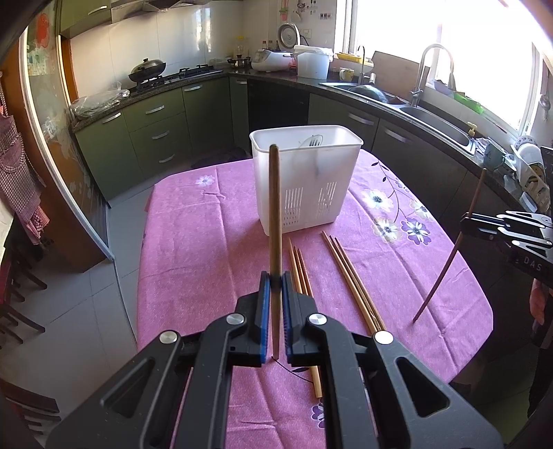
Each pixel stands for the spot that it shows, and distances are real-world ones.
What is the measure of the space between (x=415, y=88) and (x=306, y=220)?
1079mm

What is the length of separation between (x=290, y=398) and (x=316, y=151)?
29.2 cm

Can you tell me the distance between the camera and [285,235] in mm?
346

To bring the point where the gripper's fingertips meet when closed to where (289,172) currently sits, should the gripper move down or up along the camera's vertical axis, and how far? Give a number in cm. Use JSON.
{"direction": "up", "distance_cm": 9.9}

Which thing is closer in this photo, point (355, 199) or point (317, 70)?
point (355, 199)

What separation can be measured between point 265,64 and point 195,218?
1.316m

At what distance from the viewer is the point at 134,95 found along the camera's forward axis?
1.071 m

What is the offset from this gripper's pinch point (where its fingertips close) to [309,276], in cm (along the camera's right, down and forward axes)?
(5.1, 3.7, 16.5)

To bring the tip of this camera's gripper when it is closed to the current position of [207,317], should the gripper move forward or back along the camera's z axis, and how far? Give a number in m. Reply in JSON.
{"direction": "forward", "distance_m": 0.121}

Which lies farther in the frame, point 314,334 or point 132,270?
point 132,270

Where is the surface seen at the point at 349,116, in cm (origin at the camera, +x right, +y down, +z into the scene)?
(32.9, -47.8, 80.0)

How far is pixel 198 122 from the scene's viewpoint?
4.921ft

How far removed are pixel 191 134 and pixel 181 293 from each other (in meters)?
1.610

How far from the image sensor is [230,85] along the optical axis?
1412 mm

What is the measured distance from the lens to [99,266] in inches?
41.15

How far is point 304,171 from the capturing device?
0.841 feet

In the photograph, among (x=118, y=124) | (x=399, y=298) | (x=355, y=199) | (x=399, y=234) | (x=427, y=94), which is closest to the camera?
(x=399, y=298)

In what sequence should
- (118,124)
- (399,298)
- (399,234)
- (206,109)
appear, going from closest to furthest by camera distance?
1. (399,298)
2. (399,234)
3. (118,124)
4. (206,109)

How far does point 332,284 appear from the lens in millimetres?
287

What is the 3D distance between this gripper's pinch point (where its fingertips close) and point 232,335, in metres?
0.060

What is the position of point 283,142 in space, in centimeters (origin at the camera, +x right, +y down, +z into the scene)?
(1.3, -11.5, 27.7)

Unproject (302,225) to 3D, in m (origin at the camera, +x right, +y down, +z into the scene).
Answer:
(0.045, -0.002, 0.343)

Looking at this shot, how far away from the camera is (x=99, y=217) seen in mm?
1114

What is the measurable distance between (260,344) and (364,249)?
299 millimetres

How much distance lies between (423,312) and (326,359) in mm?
295

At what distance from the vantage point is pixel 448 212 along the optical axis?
0.611 meters

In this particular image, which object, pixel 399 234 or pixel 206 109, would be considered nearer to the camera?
pixel 399 234
